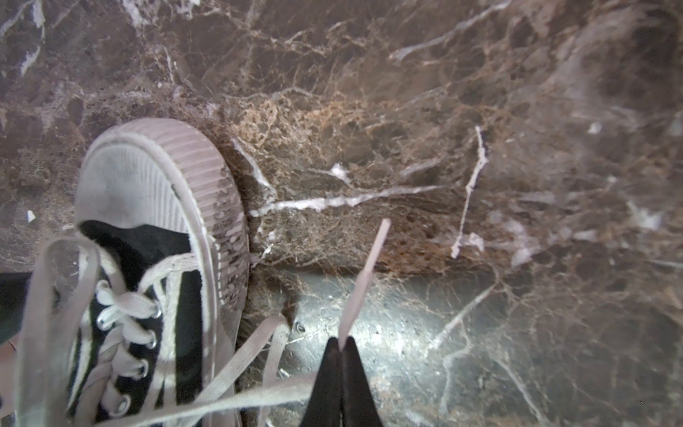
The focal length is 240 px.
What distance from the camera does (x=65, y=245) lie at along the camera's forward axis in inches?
7.46

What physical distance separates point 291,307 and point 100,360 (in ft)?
0.30

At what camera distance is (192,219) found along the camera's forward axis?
0.353 ft

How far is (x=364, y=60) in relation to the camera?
11.1cm

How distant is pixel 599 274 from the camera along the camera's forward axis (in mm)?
99

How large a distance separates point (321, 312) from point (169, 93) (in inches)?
5.91

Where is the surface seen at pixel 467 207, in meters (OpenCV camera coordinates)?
(0.057, -0.003, 0.108)

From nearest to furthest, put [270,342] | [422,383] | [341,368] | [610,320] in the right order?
[341,368], [610,320], [422,383], [270,342]

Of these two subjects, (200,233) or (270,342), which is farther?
(270,342)

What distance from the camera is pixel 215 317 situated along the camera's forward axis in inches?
4.67

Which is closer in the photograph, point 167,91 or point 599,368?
point 599,368

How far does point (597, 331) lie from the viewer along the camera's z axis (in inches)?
4.01

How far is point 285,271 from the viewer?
13.9cm

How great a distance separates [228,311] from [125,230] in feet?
0.20

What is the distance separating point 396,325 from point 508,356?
2.06 inches

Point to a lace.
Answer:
[364,281]

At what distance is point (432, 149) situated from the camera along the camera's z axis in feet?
0.36

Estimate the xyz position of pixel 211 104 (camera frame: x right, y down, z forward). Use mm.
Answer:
(-74, -59, 136)
